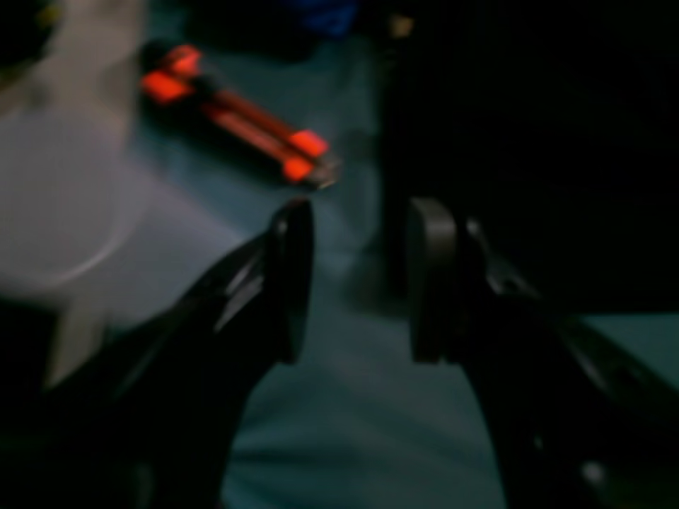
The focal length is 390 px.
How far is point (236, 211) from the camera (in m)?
0.26
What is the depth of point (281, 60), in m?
0.29
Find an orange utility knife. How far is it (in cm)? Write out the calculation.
Position in the image: (175, 82)
Opposite edges: (142, 56), (336, 170)
Apparent size = sqrt((336 - 142)^2 + (170 - 56)^2) = 225 px
Physical size: about 16.2 cm
Depth = focal length * physical size / apparent size = 390 * 16.2 / 225 = 28.1 cm
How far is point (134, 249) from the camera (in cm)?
25.2
